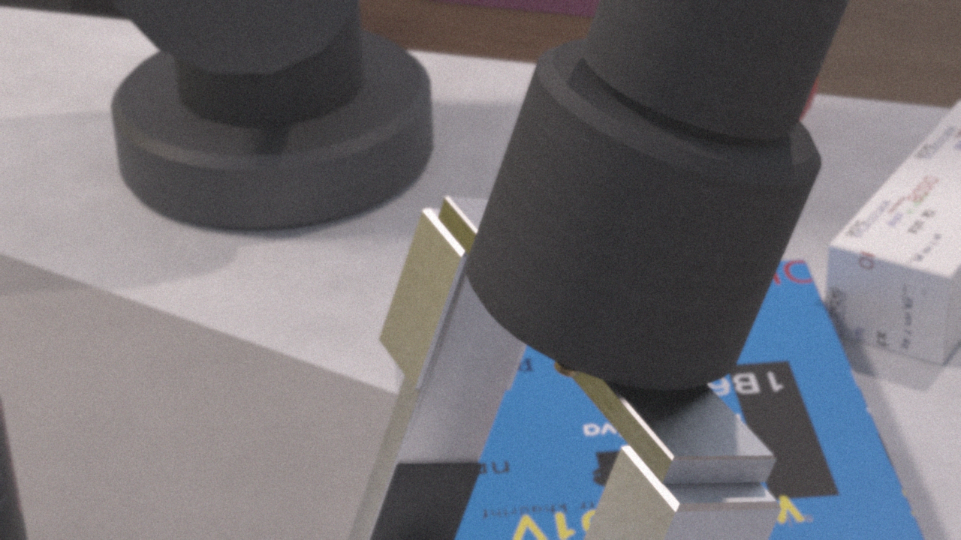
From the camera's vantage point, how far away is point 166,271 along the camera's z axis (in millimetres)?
798

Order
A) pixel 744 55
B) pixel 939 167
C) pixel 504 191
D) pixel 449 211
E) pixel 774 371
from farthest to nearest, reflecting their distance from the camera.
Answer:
pixel 939 167
pixel 774 371
pixel 449 211
pixel 504 191
pixel 744 55

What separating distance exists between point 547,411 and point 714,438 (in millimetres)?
327

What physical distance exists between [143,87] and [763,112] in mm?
554

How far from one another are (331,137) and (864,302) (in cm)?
22.8

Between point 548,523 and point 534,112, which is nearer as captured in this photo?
point 534,112

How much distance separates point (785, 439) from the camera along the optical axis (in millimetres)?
662

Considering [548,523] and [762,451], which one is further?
[548,523]

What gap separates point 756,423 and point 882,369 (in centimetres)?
7.8

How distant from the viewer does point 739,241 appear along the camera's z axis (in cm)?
34.9

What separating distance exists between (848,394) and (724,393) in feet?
0.138

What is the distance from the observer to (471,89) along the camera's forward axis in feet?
3.047

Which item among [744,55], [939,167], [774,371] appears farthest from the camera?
[939,167]

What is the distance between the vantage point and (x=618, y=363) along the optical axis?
0.356 metres

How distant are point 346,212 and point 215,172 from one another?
0.187ft

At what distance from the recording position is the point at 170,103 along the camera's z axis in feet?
2.781

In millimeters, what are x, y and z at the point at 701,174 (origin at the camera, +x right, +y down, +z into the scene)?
(38, -16, 340)

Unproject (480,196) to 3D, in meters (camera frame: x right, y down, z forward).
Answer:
(0.000, -0.031, 0.843)

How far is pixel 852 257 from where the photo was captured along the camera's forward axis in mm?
725

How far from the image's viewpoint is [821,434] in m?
0.664

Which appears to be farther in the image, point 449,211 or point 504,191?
point 449,211

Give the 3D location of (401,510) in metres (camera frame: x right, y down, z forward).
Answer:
(-0.017, 0.052, 0.432)

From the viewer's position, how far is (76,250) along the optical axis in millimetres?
814
